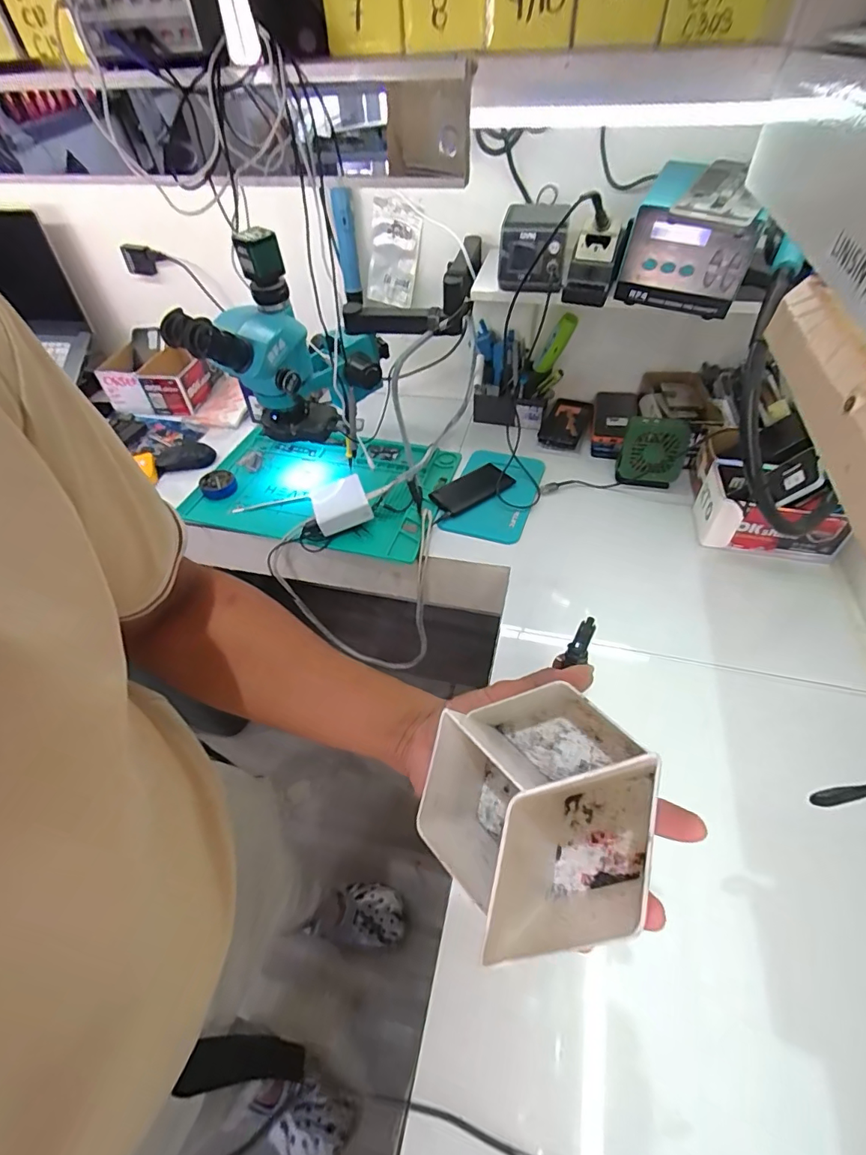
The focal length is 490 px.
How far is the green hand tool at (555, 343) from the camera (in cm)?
87.7
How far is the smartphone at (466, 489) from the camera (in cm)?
84.0
